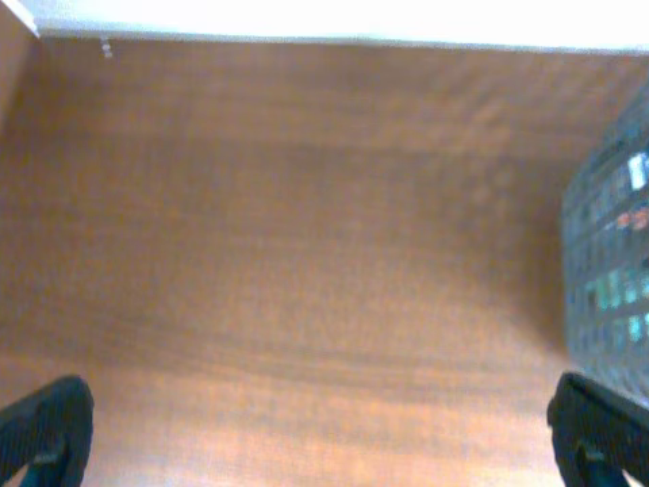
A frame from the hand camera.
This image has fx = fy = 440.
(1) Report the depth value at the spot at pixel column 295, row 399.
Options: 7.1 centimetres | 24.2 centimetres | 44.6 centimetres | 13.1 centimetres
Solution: 44.6 centimetres
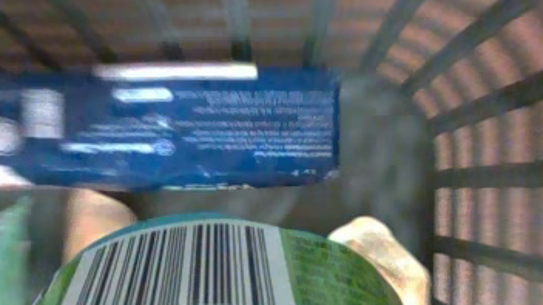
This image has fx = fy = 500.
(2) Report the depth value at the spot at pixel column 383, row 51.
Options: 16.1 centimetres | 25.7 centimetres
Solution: 25.7 centimetres
